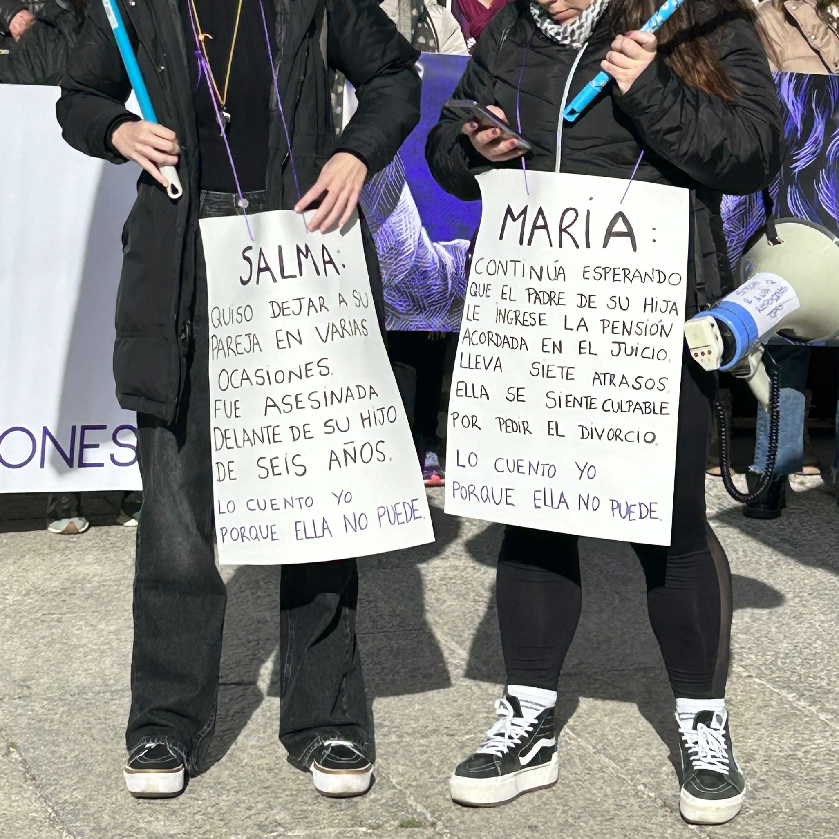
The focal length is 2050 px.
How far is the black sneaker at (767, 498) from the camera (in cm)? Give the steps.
Edges: (761, 472), (761, 520)
Real size across the view ~ 15.4 cm
Apparent size = 520 - 472 = 48 px
Distance = focal length * real size / apparent size = 2050 * 15.4 / 48 = 657.7 cm
